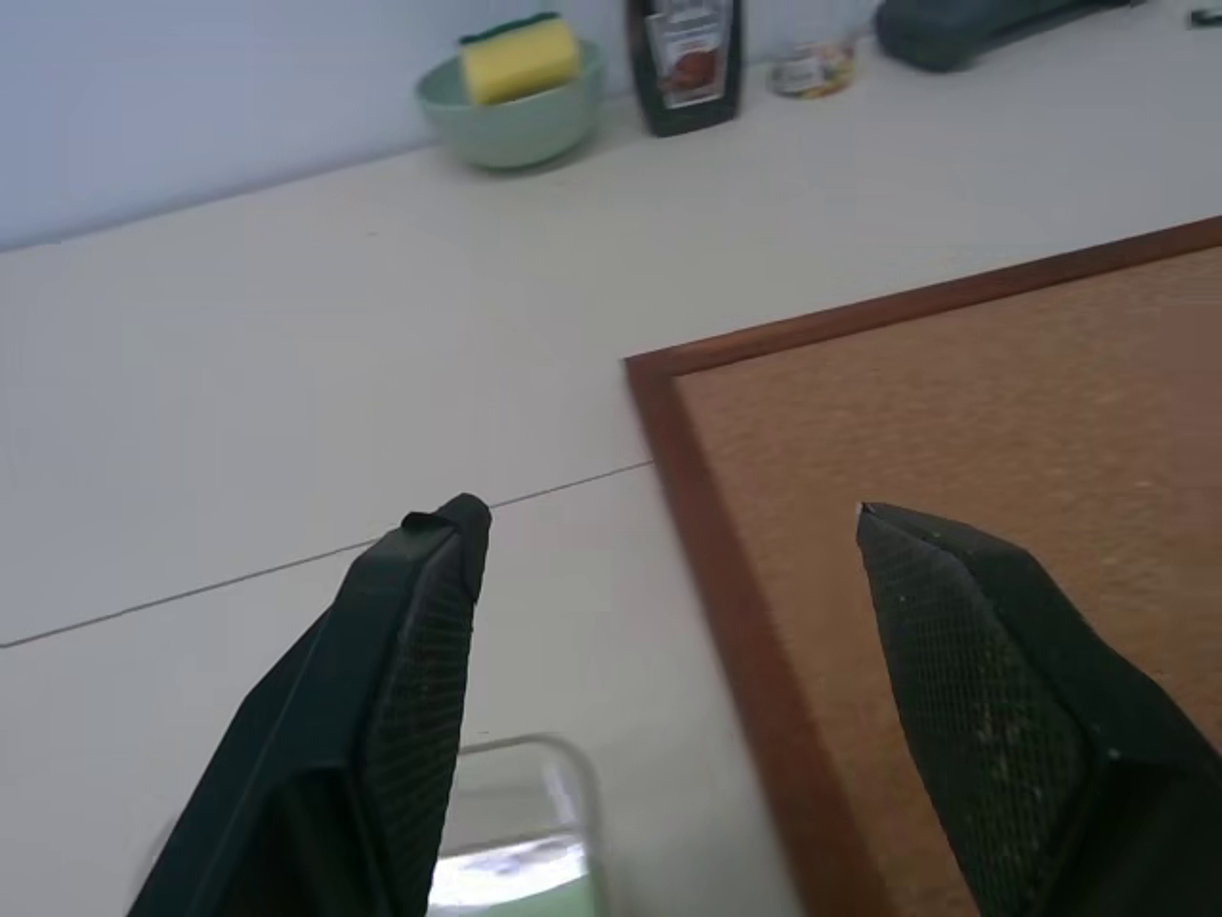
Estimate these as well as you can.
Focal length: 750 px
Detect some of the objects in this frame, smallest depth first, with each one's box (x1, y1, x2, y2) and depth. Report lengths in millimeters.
- brown cork board: [628, 218, 1222, 917], 269 mm
- yellow sponge: [460, 13, 580, 105], 443 mm
- light green bowl: [416, 40, 605, 168], 476 mm
- dark sauce bottle: [628, 0, 745, 136], 484 mm

